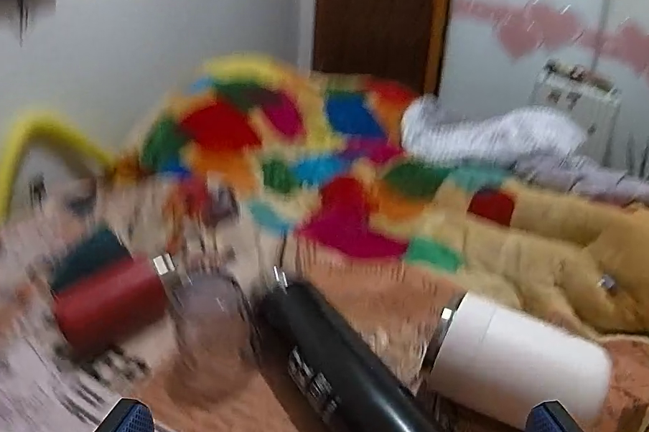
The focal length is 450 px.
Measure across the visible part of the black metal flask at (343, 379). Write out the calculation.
Physical size ~ 5.9 cm
Opposite edges: (312, 408), (373, 352)
Apparent size = sqrt((373 - 312)**2 + (408 - 352)**2) = 83 px
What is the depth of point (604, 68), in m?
1.593
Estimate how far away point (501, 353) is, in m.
0.299
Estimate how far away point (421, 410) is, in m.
0.285
